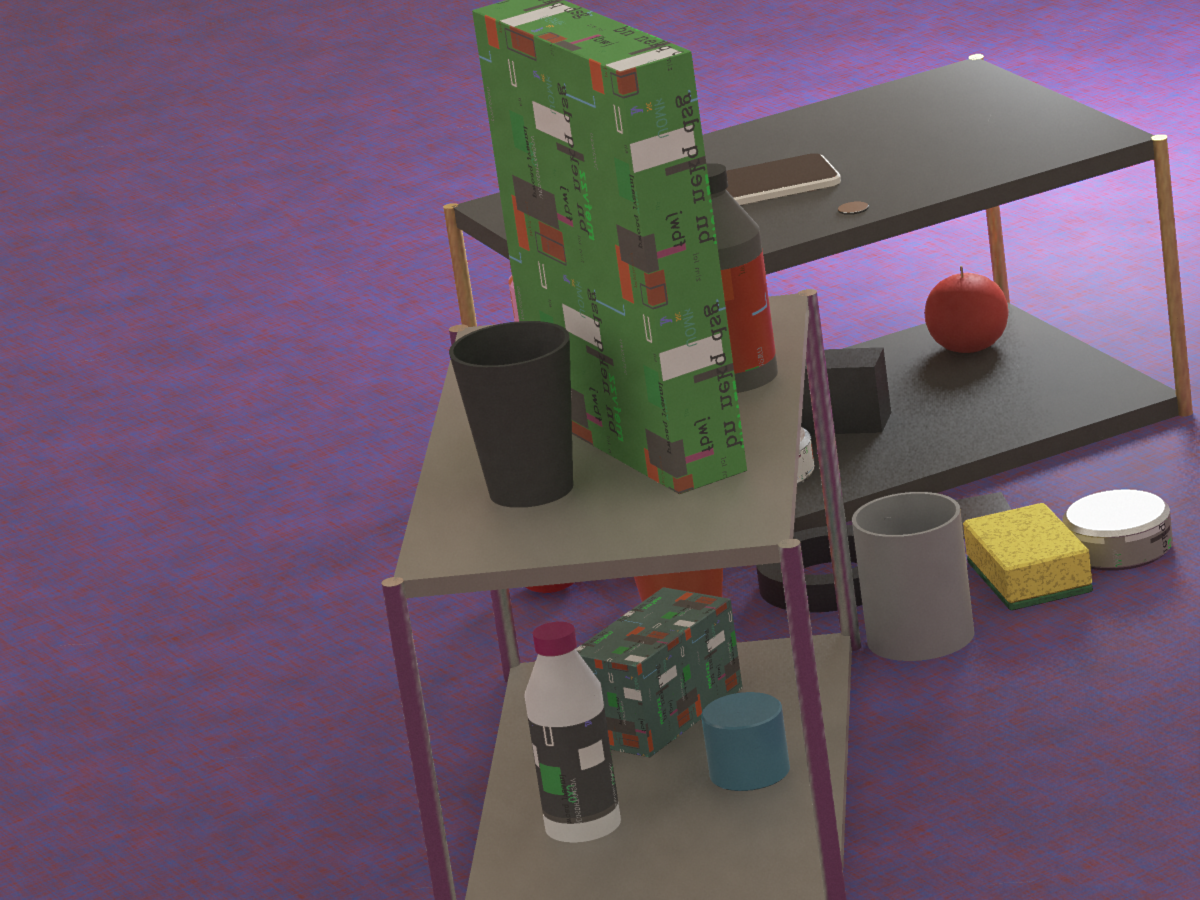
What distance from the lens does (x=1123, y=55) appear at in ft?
15.84

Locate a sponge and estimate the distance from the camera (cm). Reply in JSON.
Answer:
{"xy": [1027, 556], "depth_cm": 360.6}

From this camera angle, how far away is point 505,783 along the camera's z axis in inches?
134.50

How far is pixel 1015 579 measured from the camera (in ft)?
11.80

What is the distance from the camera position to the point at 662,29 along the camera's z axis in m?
5.13

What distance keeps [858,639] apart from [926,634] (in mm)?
63

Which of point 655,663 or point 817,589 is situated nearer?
point 655,663

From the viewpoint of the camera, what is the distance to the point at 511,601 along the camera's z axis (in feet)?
12.31

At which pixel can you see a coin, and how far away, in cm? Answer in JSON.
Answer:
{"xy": [853, 208], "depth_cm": 376.3}

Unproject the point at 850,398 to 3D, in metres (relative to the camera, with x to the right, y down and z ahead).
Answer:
(0.212, -0.044, 3.922)

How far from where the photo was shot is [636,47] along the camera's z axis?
3.08 m

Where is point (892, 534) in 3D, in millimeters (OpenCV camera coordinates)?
(226, 65, 3590)

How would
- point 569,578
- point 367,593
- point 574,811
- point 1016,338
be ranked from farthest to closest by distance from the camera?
point 1016,338 > point 367,593 > point 574,811 > point 569,578

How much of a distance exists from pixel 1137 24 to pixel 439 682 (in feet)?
5.24

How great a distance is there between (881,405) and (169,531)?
620mm

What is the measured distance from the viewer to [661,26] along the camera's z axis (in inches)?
202.31

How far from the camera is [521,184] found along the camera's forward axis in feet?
10.57

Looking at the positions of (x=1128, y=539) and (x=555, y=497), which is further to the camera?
(x=1128, y=539)

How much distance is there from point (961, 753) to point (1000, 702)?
0.276ft
